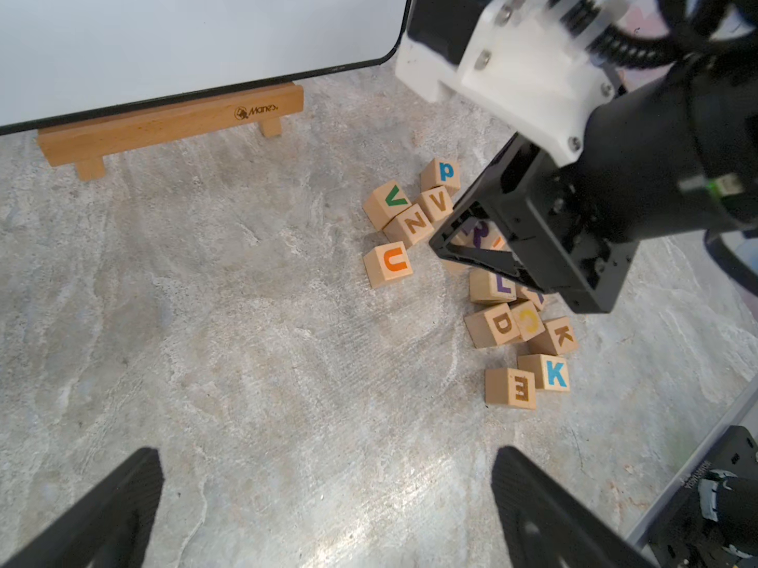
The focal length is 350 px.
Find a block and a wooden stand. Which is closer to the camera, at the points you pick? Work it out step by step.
Block: at (386, 262), depth ≈ 30.4 cm
Wooden stand: at (79, 143), depth ≈ 23.4 cm
Comparison: 23.4 < 30.4
Closer: wooden stand
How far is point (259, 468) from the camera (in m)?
0.257
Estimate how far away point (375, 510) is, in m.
0.272
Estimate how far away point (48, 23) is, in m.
0.202
